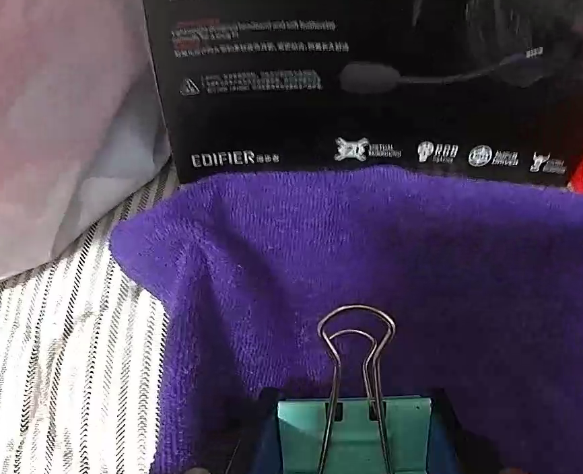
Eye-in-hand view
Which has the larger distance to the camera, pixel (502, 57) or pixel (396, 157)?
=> pixel (396, 157)
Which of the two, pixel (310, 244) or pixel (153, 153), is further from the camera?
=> pixel (153, 153)
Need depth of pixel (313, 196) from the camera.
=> 14.0 centimetres
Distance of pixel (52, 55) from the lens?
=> 11.2 centimetres
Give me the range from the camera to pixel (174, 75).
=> 14.9 centimetres
